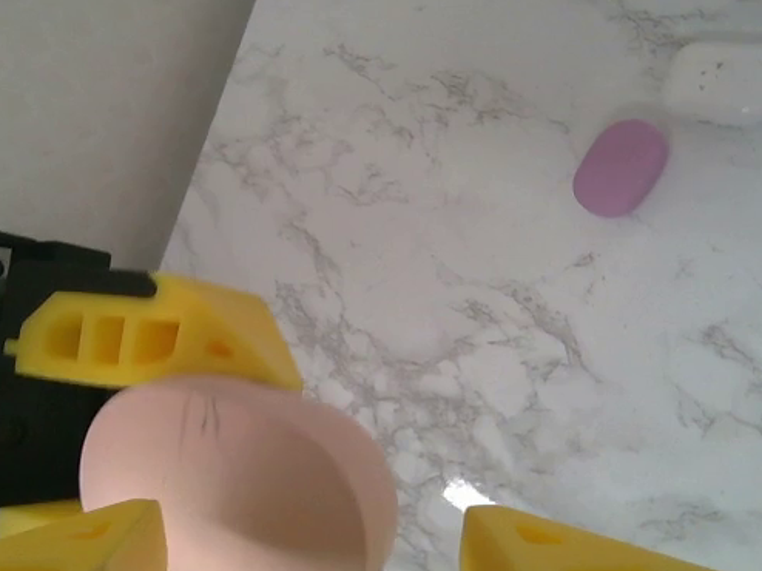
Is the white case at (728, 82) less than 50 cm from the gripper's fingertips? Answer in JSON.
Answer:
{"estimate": true}
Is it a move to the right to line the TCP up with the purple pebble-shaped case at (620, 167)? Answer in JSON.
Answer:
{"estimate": true}
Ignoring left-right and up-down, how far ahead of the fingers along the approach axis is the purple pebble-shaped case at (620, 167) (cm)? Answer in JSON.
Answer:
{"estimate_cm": 29.3}
